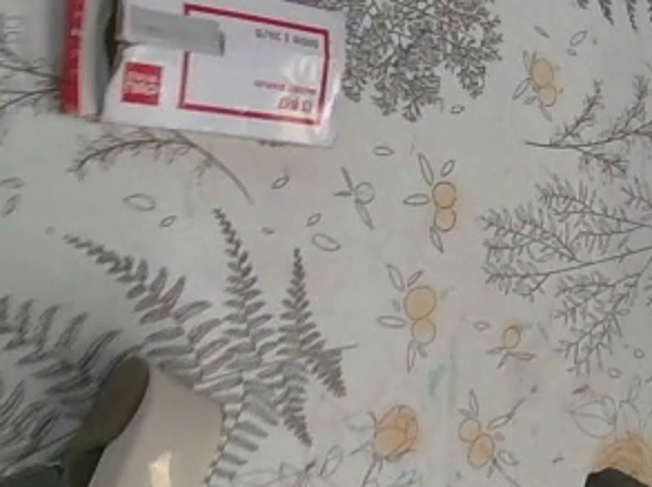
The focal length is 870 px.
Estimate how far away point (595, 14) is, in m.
0.313
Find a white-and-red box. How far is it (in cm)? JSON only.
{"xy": [174, 54], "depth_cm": 21.9}
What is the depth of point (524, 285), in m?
0.312
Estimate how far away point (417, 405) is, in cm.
29.4
